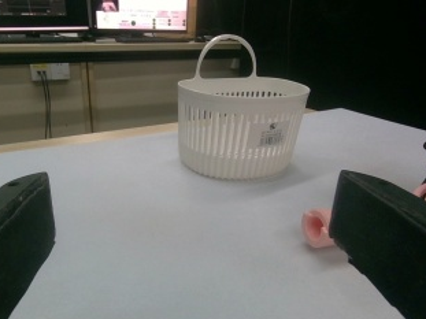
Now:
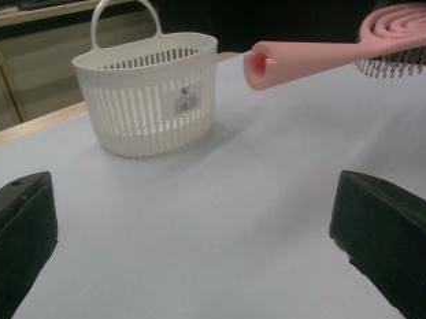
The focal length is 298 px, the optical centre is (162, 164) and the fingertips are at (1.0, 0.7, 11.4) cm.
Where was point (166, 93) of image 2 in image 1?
[256, 125]
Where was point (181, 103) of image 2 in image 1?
[267, 136]
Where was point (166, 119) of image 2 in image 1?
[250, 148]
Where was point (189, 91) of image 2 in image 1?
[277, 127]
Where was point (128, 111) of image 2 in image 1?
[217, 133]
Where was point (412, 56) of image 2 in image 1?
out of view
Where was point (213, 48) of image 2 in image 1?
[305, 95]
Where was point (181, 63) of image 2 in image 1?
[275, 101]
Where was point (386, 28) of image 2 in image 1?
out of view
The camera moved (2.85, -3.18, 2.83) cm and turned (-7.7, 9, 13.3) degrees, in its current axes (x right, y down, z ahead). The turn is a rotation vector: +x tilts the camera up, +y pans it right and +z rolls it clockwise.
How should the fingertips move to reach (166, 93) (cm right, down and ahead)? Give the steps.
Same point in image 1: (256, 125)
Lens distortion: small
Without the rotation = (256, 125) rotated by (7.7, -9, -13.3) degrees = (193, 70)
Shift in x = 193 − 166 = 27 px
Pixels from centre = 193 − 162 = 31 px
Depth = (focal length × move right − pixels from centre × move ahead) ÷ shift = (298 × 2.85 − 31 × 2.83) ÷ 27 = (849.3 − 87.73) ÷ 27 = 761.57 ÷ 27 = 28.2 cm
Right of the camera = (x − centre x) × depth ÷ focal length = (166 − 162) × 28.2 ÷ 298 = 0.4 cm
Down from the camera = (y − centre y) × depth ÷ focal length = (93 − 164) × 28.2 ÷ 298 = -6.7 cm
From the fingertips = (right, down, depth) − fingertips = (0.4, -6.7, 28.2) − (1.0, 0.7, 11.4) = (-0.6, -7.4, 16.8) cm
Between the fingers? no
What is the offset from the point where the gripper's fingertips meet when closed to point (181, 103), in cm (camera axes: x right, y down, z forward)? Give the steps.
Same point in image 1: (267, 136)
Lens distortion: small
Without the rotation = (267, 136) rotated by (7.7, -9, -13.3) degrees = (206, 79)
Shift in x = 206 − 181 = 25 px
Pixels from centre = 206 − 162 = 44 px
Depth = (focal length × move right − pixels from centre × move ahead) ÷ shift = (298 × 2.85 − 44 × 2.83) ÷ 25 = (849.3 − 124.52) ÷ 25 = 724.78 ÷ 25 = 29.0 cm
Right of the camera = (x − centre x) × depth ÷ focal length = (181 − 162) × 29.0 ÷ 298 = 1.8 cm
Down from the camera = (y − centre y) × depth ÷ focal length = (103 − 164) × 29.0 ÷ 298 = -5.9 cm
From the fingertips = (right, down, depth) − fingertips = (1.8, -5.9, 29.0) − (1.0, 0.7, 11.4) = (0.8, -6.6, 17.6) cm
Between the fingers? no
